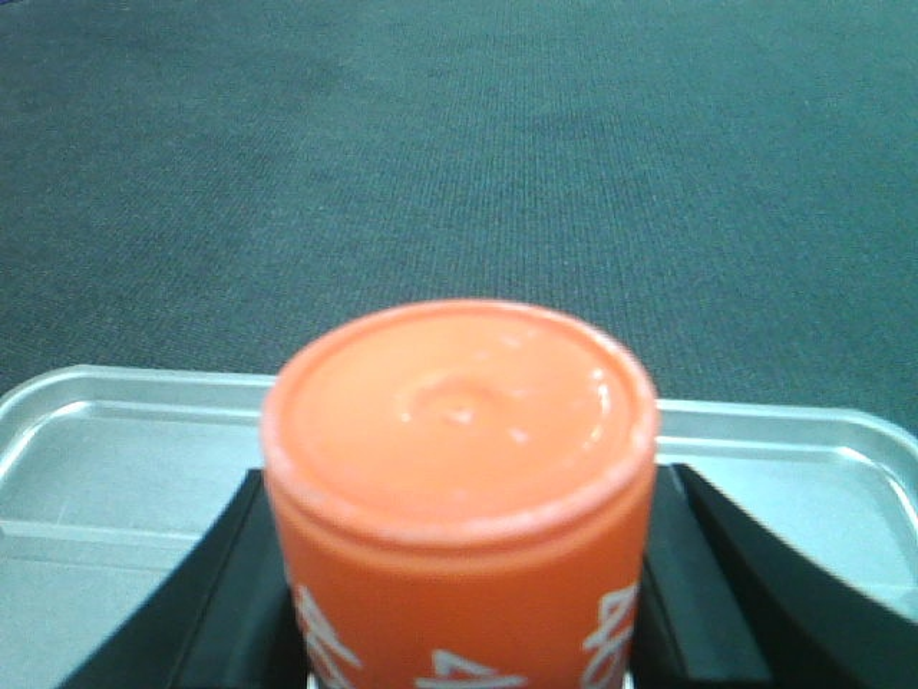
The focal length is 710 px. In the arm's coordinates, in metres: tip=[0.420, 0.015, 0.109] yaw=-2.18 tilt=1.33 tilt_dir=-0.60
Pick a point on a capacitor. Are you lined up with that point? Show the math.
Capacitor: at (459, 432)
Spot straight below the gripper: (460, 497)
Gap right in the image ~ 0.000 m
Gap up in the image ~ -0.026 m (measured in the arm's xy plane; from this camera angle, the point appears above the landing spot)
Image right, in the arm's axes = (cos(yaw), sin(yaw)) = (cos(-2.18), sin(-2.18)) = (-0.572, -0.820)
Image up, in the arm's axes = (-sin(yaw), cos(yaw)) = (0.820, -0.572)
Move = gap right * image right + gap up * image up = 0.000 * (-0.572, -0.820) + (-0.026) * (0.820, -0.572) = (-0.021, 0.015) m
Goal = tip + move = (0.420, 0.015) + (-0.021, 0.015) = (0.399, 0.030) m
Length of the move = sqrt((-0.021)**2 + 0.015**2) = 0.026 m
Lined up (within 0.02 m)? 0.026 >= 0.02, so no
